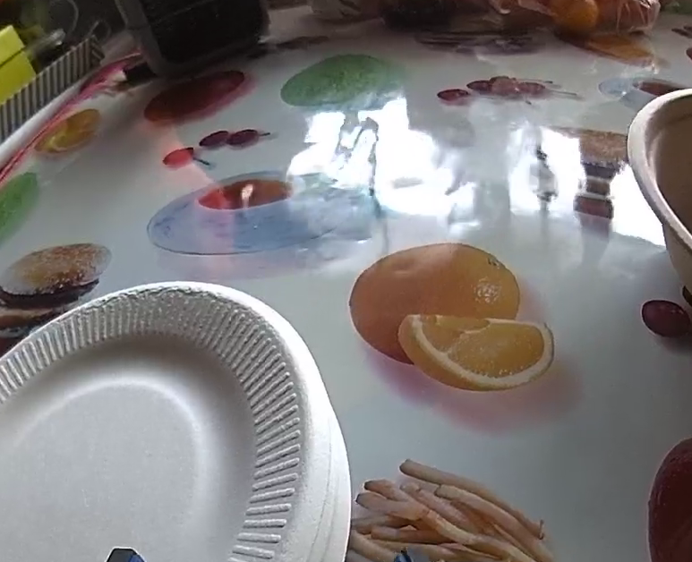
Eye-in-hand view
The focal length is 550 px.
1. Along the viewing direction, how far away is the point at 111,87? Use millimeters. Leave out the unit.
482
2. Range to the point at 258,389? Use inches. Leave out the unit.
6.3
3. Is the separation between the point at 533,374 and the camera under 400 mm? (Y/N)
Y.
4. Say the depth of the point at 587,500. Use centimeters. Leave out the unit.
14.3
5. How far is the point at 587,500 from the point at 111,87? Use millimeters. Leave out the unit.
515
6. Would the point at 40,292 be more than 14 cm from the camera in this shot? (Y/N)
Y.
